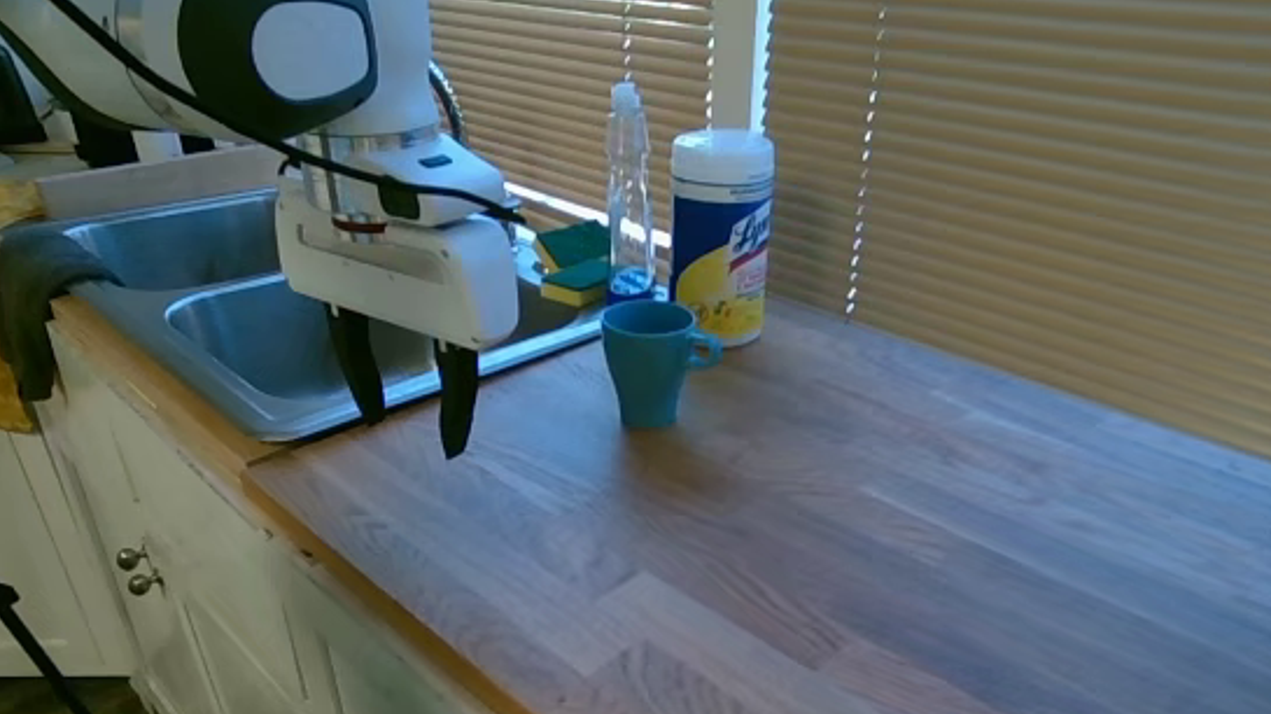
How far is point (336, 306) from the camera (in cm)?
64.7
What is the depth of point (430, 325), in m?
0.586
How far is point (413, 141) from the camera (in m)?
0.542
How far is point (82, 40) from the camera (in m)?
0.457
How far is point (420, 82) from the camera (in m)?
0.540
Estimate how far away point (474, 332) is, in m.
0.563
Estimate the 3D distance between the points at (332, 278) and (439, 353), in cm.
9.7
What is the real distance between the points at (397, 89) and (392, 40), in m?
0.026
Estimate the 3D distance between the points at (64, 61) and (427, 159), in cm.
18.7
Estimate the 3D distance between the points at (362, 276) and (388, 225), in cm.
6.5
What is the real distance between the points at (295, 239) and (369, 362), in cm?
9.8
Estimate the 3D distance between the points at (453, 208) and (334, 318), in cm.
17.6
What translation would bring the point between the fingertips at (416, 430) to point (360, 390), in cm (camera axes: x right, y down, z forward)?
-4.1, -2.9, 0.0
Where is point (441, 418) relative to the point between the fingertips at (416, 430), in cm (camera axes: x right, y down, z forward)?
2.9, -0.6, -4.3
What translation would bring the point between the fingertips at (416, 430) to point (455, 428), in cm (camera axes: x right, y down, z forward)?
3.8, 0.0, -3.9
